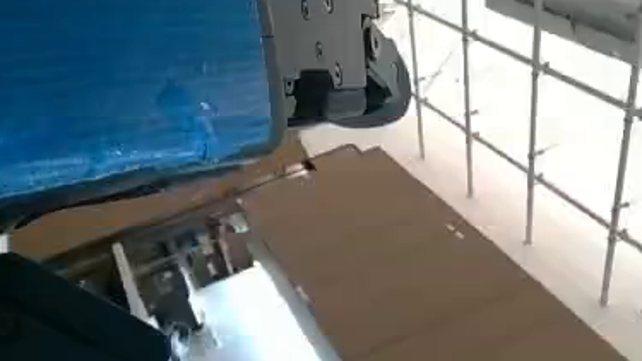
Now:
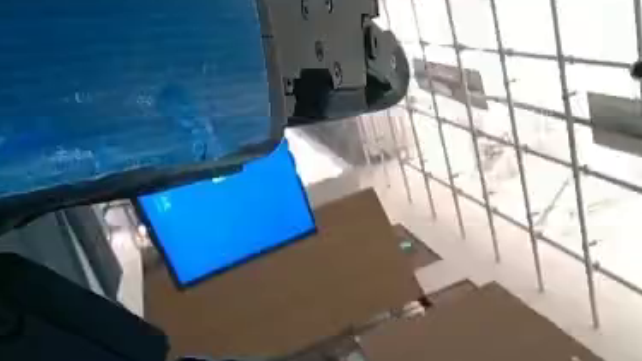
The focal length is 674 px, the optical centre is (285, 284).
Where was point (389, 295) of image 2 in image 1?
[273, 156]
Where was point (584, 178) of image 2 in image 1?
[472, 44]
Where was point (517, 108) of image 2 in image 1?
out of view
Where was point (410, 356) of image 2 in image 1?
[291, 219]
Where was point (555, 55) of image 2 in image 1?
out of view
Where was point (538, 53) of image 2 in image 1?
out of view
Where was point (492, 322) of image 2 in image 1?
[373, 187]
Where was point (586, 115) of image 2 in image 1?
out of view
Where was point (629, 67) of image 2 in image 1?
out of view
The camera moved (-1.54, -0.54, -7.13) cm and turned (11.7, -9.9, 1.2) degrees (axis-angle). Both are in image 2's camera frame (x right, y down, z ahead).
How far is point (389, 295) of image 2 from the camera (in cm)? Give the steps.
Match in image 1: (273, 156)
Lens distortion: small
Corrected for the turn = (273, 156) rotated by (-11.7, 9.9, -1.2) degrees = (389, 294)
Shift in y = 294 - 295 = -1 px, too small to triangulate
Depth by eye: about 412.8 cm
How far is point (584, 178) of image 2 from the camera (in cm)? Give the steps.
Match in image 1: (472, 44)
Lens distortion: small
Corrected for the turn = (472, 44) rotated by (-11.7, 9.9, -1.2) degrees = (588, 176)
Shift in x = 588 - 584 = 4 px, too small to triangulate
Depth by eye: about 373.2 cm
